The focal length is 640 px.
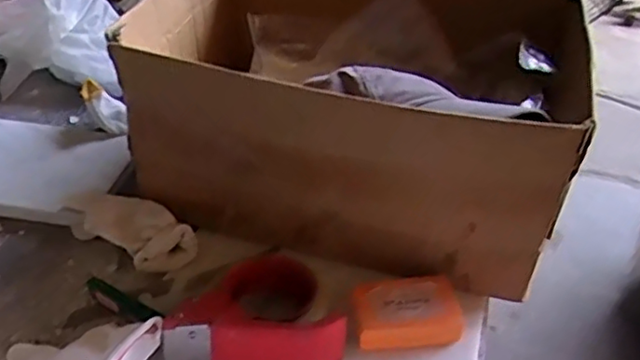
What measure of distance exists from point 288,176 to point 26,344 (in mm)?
276

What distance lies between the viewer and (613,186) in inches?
69.33

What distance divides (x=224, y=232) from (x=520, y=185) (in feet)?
1.011

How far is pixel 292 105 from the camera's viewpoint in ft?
1.750

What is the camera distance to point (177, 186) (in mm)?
658

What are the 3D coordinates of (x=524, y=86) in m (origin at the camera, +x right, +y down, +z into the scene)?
(0.231, -0.106, 0.723)

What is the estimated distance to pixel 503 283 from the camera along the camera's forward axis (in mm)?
599

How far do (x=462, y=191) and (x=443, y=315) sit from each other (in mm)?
115

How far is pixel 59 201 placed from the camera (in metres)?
0.688

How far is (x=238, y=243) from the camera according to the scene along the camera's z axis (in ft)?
2.200

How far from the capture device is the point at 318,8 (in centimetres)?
86.1

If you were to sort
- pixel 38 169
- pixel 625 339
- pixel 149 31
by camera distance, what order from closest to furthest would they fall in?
pixel 149 31
pixel 38 169
pixel 625 339

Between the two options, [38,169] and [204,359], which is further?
[38,169]

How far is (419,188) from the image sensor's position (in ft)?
1.801

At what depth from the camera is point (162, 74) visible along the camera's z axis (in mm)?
578

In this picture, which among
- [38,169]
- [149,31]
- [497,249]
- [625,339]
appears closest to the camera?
[497,249]

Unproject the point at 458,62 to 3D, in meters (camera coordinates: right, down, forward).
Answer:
(0.172, -0.146, 0.792)

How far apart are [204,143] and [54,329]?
0.220 m

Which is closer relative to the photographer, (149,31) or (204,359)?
(204,359)

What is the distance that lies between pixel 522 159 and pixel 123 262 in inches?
15.91

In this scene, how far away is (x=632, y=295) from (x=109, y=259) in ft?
3.947

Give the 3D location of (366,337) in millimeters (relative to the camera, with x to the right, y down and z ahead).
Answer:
(41, 137, 555)
